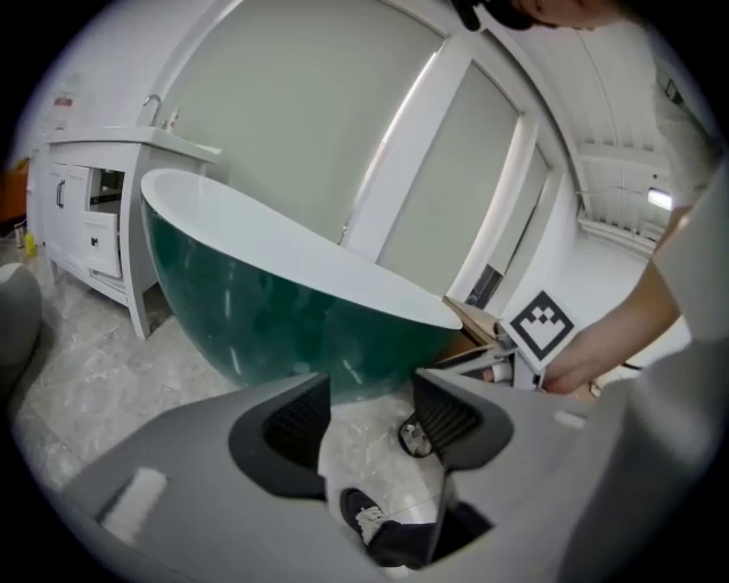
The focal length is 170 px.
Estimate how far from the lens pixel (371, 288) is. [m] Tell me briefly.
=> Pixel (371, 288) sits 0.984 m from the camera.
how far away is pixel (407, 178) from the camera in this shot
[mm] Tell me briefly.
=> The z-distance from the camera to pixel (407, 178) is 866 mm.
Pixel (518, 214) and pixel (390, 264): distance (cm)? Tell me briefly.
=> The distance of pixel (518, 214) from pixel (390, 264) is about 155.5 cm.
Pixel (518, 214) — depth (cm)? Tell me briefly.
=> Pixel (518, 214) lies at roughly 137.1 cm from the camera.
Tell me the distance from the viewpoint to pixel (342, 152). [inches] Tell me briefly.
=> In camera coordinates, pixel (342, 152) has a depth of 32.7 in.
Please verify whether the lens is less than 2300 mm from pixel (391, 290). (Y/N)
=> Y
